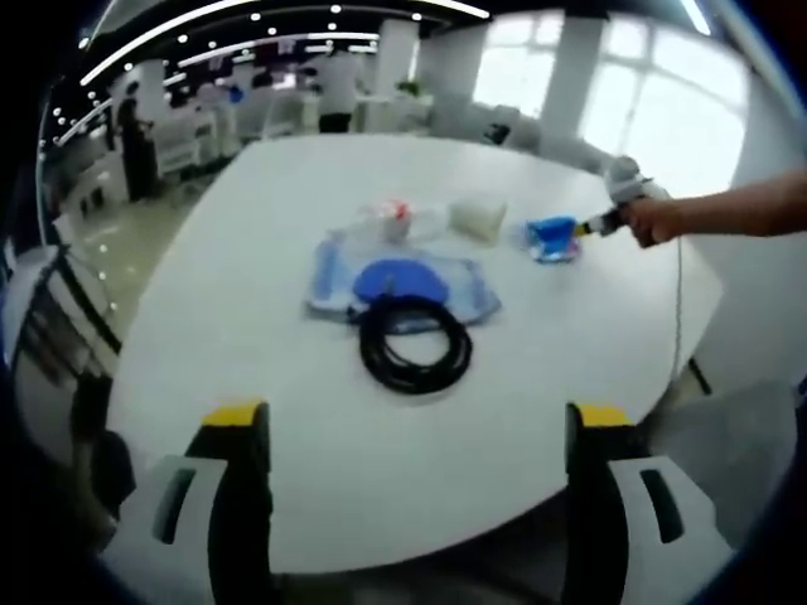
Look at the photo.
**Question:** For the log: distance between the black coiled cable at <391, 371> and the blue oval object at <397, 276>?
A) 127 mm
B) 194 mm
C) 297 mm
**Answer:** A)

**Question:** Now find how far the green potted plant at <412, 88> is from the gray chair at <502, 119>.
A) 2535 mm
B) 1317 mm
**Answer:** B)

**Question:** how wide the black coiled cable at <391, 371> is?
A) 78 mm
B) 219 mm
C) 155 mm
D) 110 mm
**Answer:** D)

